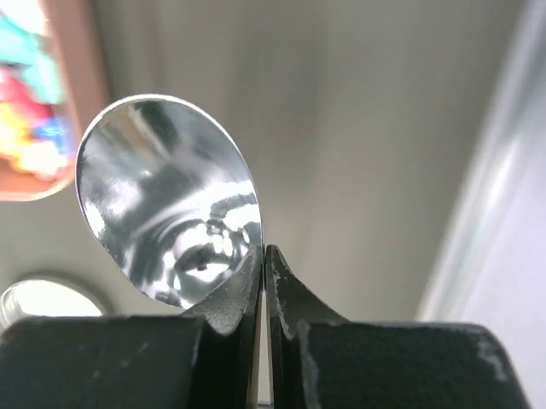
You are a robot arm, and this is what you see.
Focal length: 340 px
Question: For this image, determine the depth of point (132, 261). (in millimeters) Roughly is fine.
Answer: About 147 mm

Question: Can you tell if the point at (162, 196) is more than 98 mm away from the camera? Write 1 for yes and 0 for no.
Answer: 1

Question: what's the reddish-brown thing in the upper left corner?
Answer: It looks like a container holding brightly coloured items, though it's too blurry to tell what they are.

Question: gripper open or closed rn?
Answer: Closed, or nearly so

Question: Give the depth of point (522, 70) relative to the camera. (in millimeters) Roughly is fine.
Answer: About 169 mm

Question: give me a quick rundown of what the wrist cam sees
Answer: A shiny, round metal object with a hollow, reflective inside sits at the tips of two dark gripper fingers, above a grey surface. A blurry reddish-brown container with brightly coloured items is at the upper left, and part of another shiny round object shows at the lower left. A pale, blurry edge runs along the right side.

